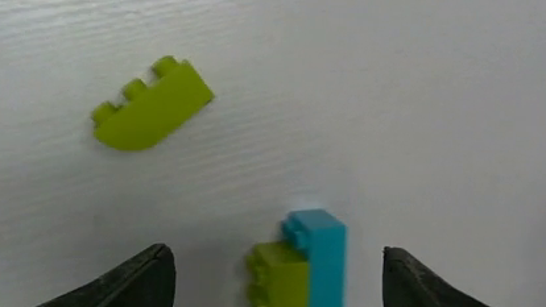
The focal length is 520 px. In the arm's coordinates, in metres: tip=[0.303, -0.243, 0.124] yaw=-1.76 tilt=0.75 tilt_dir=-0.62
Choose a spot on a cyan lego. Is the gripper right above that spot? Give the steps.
Cyan lego: at (314, 233)
Where the gripper would land: (203, 187)
Error right in the image ≈ 0.047 m
Error up in the image ≈ -0.020 m
Image right, in the arm's axes = (cos(yaw), sin(yaw)) = (cos(-1.76), sin(-1.76)) = (-0.188, -0.982)
Image up, in the arm's axes = (-sin(yaw), cos(yaw)) = (0.982, -0.188)
Move = error right × image right + error up × image up = 0.047 × (-0.188, -0.982) + (-0.020) × (0.982, -0.188) = (-0.028, -0.042) m
Target = tip + move = (0.303, -0.243) + (-0.028, -0.042) = (0.275, -0.285) m
Length of the move = √((-0.028)² + (-0.042)²) = 0.050 m
Lined up (within 0.02 m)? 0.050 ≥ 0.02, so no
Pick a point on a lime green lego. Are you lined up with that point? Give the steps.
Lime green lego: at (156, 108)
Where the gripper would land: (203, 187)
Error right in the image ≈ -0.023 m
Error up in the image ≈ 0.039 m
Image right, in the arm's axes = (cos(yaw), sin(yaw)) = (cos(-1.76), sin(-1.76)) = (-0.188, -0.982)
Image up, in the arm's axes = (-sin(yaw), cos(yaw)) = (0.982, -0.188)
Move = error right × image right + error up × image up = -0.023 × (-0.188, -0.982) + 0.039 × (0.982, -0.188) = (0.043, 0.015) m
Target = tip + move = (0.303, -0.243) + (0.043, 0.015) = (0.346, -0.228) m
Length of the move = √(0.043² + 0.015²) = 0.046 m
Lined up (within 0.02 m)? 0.046 ≥ 0.02, so no
